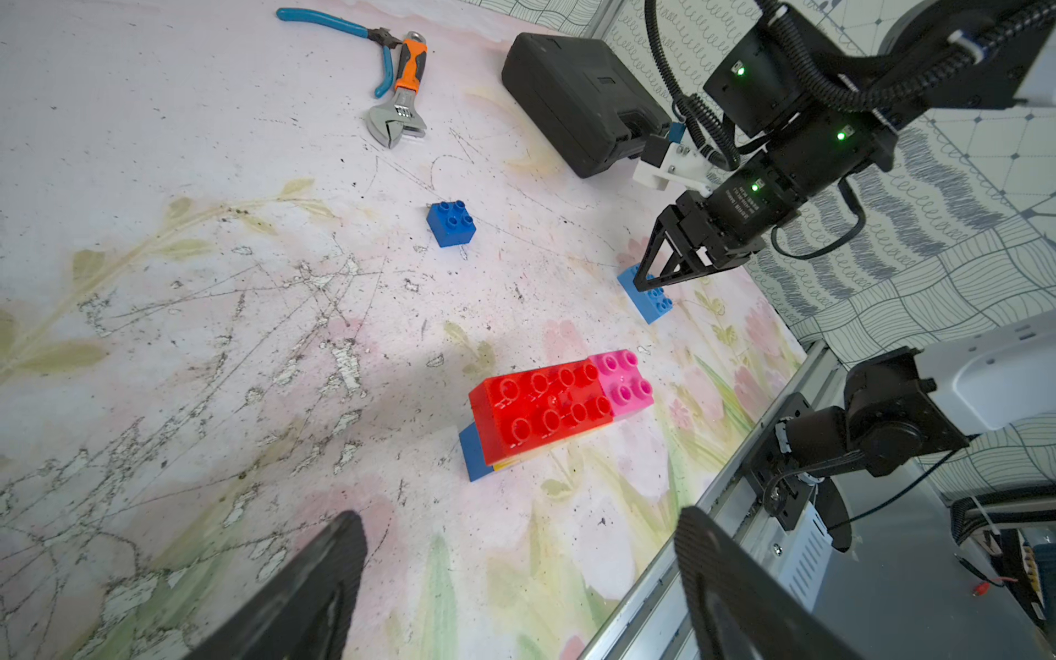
From the viewpoint of someone looking back toward the camera, is the pink brick at 628,390 right of the blue square lego brick at 449,218? Format: JSON

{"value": "no"}

In image coordinates where y increases downward, which object has the smaller y value: the pink brick at 628,390 or the blue square lego brick at 449,218? Format: JSON

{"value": "the blue square lego brick"}

Would a gripper moving from the pink brick at 628,390 to the blue square lego brick at 449,218 need to go leftward in the frame? Format: JSON

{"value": "yes"}

Relative to the red toy block at 537,406, does the blue square lego brick at 449,218 belong to the background or the foreground of the shot? Format: JSON

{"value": "the background"}

If you slide a card upward over the picture from the bottom, which of the pink brick at 628,390 or the blue square lego brick at 449,218 disappears later? Format: JSON

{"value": "the blue square lego brick"}

